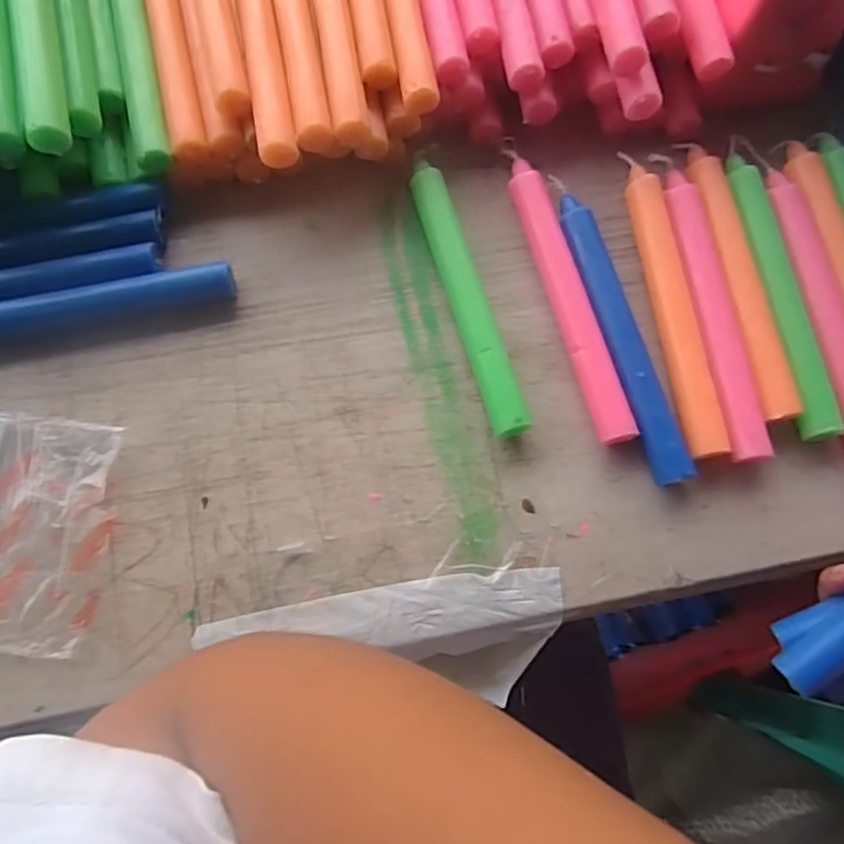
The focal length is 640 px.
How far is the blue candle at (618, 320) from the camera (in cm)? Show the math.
Edge pixels: (572, 195), (679, 483)
True size ≈ 16.2 cm
Apparent size = √((679 - 572)² + (483 - 195)²) = 307 px
Depth = focal length · true size / apparent size = 640 · 16.2 / 307 = 33.8 cm
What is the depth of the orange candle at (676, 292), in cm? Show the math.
Edge pixels: (632, 159), (712, 457)
True size ≈ 16.5 cm
Apparent size = √((712 - 632)² + (457 - 159)²) = 309 px
Depth = focal length · true size / apparent size = 640 · 16.5 / 309 = 34.2 cm
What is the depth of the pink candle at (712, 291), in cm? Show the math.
Edge pixels: (678, 171), (755, 460)
True size ≈ 16.0 cm
Apparent size = √((755 - 678)² + (460 - 171)²) = 299 px
Depth = focal length · true size / apparent size = 640 · 16.0 / 299 = 34.2 cm
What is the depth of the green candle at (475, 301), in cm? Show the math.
Edge pixels: (421, 161), (516, 436)
True size ≈ 15.5 cm
Apparent size = √((516 - 421)² + (436 - 161)²) = 291 px
Depth = focal length · true size / apparent size = 640 · 15.5 / 291 = 34.1 cm
